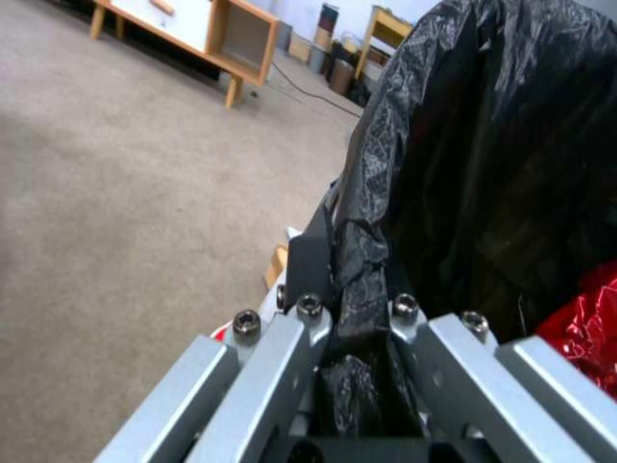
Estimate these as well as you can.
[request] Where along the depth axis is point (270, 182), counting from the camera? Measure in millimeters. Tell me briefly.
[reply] I'd say 1251mm.
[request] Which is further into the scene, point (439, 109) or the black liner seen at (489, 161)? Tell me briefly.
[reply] I think the black liner seen at (489, 161).
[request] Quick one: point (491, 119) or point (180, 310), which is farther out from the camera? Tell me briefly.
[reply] Point (180, 310) is deeper.
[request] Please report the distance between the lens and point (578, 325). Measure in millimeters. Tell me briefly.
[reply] Point (578, 325) sits about 183mm away.
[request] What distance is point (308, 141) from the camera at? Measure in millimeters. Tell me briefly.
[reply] I'd say 1842mm.
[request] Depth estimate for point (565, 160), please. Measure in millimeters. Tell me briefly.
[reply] About 186mm.
